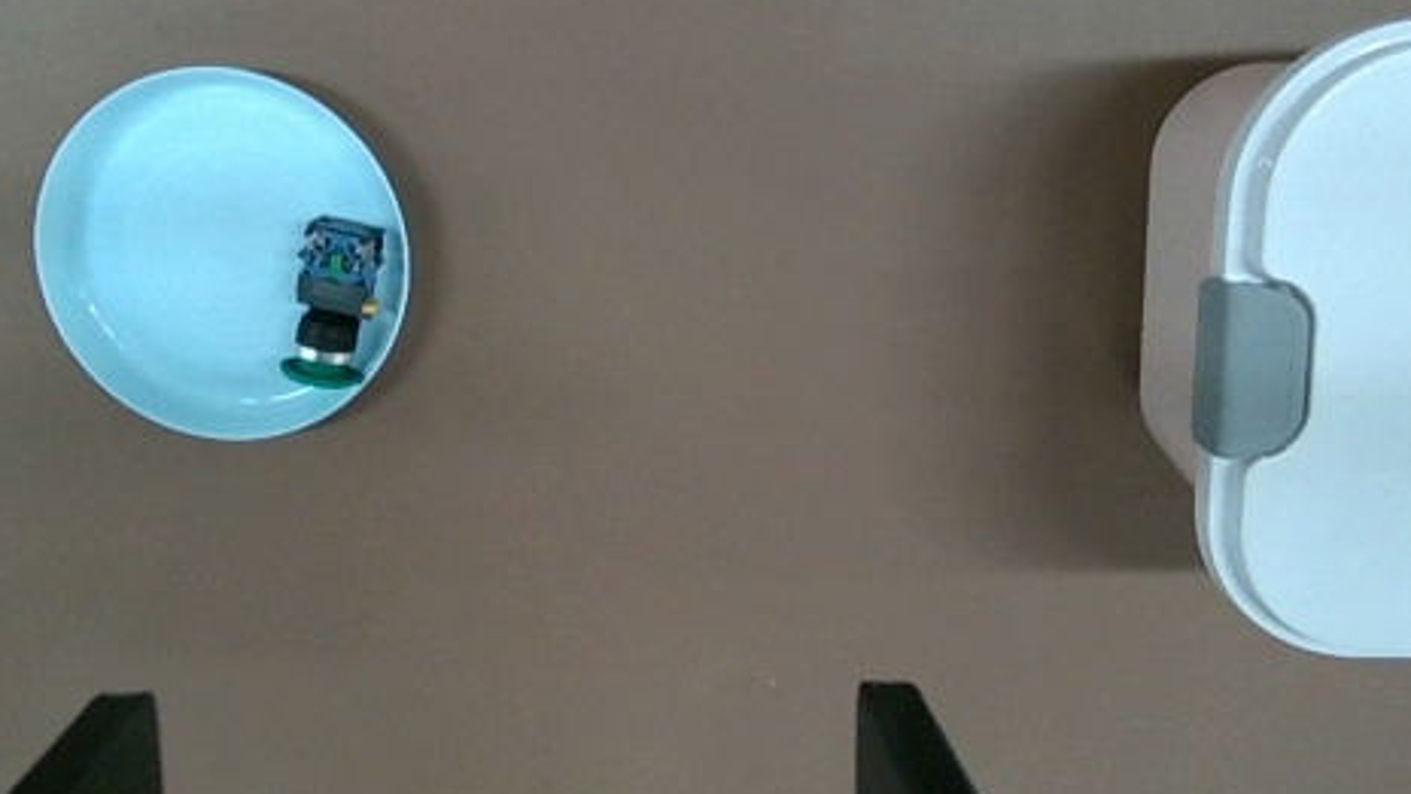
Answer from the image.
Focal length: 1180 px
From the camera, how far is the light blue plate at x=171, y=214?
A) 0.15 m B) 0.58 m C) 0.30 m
B
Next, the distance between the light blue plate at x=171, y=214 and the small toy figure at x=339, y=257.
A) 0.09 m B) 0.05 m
A
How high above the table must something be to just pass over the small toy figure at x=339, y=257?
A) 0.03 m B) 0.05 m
A
